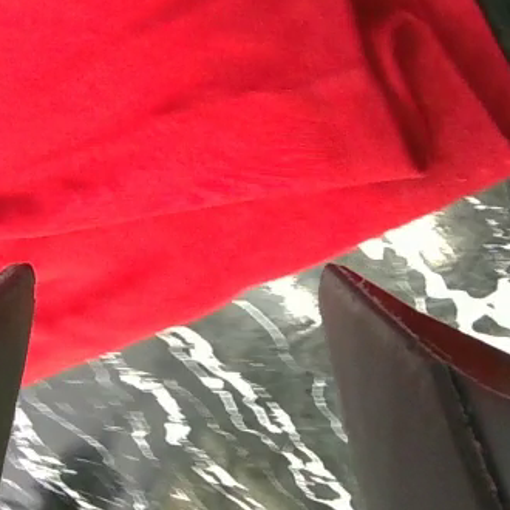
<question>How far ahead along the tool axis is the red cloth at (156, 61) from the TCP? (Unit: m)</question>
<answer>0.094 meters</answer>
